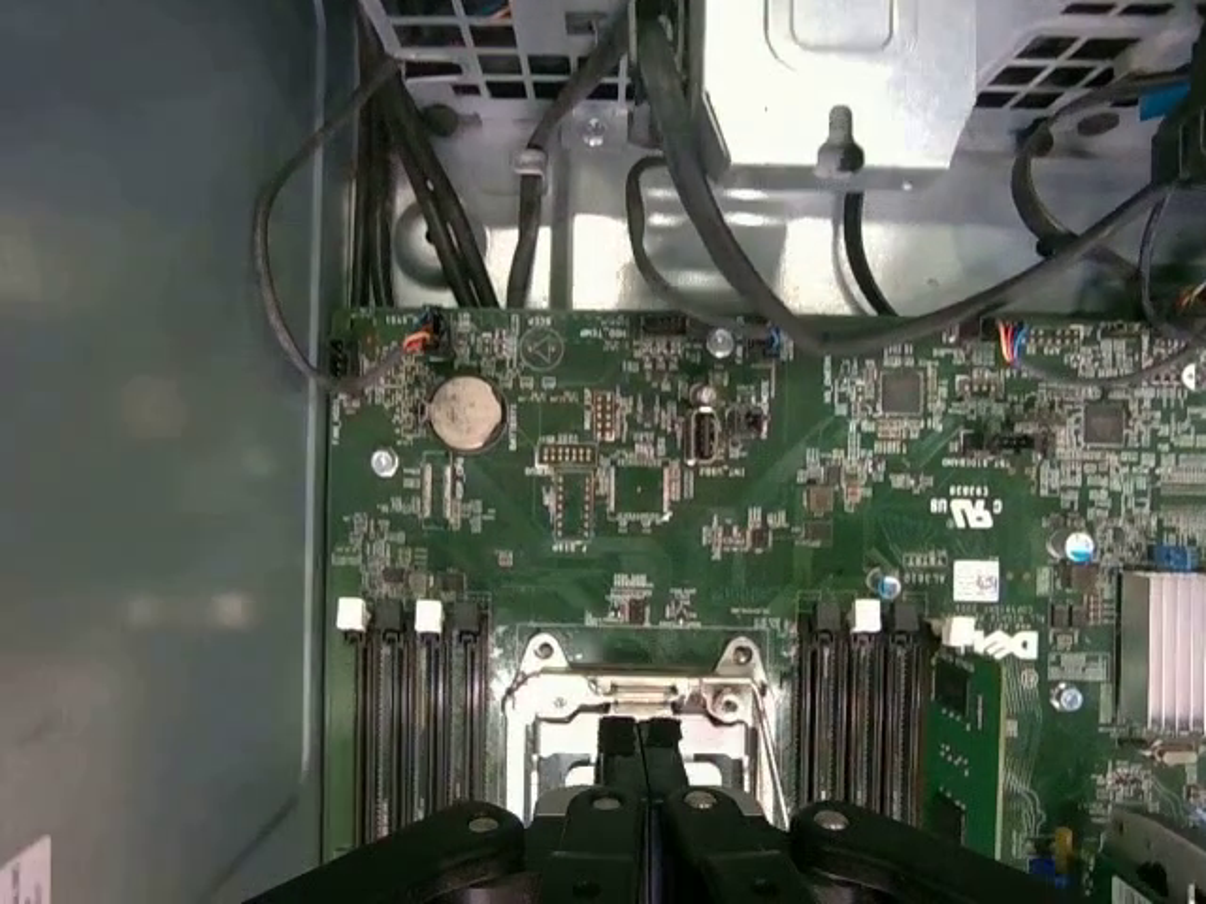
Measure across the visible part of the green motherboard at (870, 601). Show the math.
Real size ≈ 23.7 cm
Edges: (328, 583), (1190, 613)
Apparent size = √((1190 − 328)² + (613 − 583)²) = 863 px
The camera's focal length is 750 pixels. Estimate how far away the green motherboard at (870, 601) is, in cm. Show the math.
Distance = focal length × real size / apparent size = 750 × 23.7 / 863 = 20.6 cm
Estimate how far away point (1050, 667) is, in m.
0.211
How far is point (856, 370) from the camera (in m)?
0.212
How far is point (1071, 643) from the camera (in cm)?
21.1
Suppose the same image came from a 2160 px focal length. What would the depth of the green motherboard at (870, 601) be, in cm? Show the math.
Distance = focal length × real size / apparent size = 2160 × 23.7 / 863 = 59.3 cm
